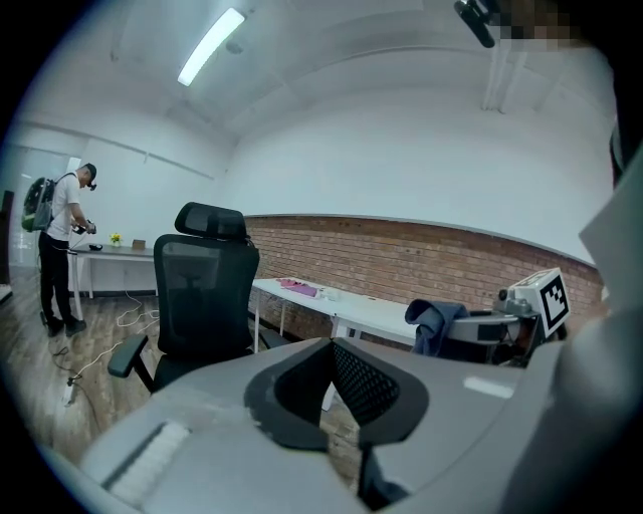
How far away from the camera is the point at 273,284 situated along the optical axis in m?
1.16

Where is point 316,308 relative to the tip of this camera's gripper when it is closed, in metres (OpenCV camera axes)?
(-0.075, 0.198, 0.690)

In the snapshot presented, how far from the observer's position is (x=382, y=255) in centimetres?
121.7

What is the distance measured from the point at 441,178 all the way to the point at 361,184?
0.66 m

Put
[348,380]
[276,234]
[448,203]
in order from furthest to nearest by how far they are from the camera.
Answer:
[276,234]
[448,203]
[348,380]

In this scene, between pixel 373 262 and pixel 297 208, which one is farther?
pixel 297 208

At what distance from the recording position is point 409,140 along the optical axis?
102.4 centimetres

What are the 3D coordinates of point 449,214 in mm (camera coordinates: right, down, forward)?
(878, -354, 911)

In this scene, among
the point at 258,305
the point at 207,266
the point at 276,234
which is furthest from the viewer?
the point at 276,234

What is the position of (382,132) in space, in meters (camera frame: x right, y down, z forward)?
(0.499, -1.236, 1.124)

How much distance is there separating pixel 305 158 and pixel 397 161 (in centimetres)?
97.7

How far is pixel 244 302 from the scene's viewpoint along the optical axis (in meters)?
0.70

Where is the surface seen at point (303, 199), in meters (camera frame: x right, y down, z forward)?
(-0.258, -0.643, 1.455)

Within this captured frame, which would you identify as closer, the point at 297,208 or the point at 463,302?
the point at 463,302

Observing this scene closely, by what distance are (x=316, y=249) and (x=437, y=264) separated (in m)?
1.07

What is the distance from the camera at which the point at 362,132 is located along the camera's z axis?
1208 millimetres

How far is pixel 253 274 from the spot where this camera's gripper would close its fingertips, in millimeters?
760

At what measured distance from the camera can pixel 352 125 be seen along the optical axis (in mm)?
1254

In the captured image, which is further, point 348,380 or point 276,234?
point 276,234

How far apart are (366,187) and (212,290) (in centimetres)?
129.7

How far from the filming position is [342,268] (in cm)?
136.9

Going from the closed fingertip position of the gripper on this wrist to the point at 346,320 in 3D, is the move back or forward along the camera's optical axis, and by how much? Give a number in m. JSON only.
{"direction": "forward", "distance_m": 0.634}

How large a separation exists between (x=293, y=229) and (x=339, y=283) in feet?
2.59

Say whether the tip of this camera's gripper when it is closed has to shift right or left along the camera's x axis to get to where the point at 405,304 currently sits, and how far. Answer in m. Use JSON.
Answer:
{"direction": "right", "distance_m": 0.593}

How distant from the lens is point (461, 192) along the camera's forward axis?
0.87 m

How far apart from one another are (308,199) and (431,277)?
1299 millimetres

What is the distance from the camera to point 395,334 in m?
0.63
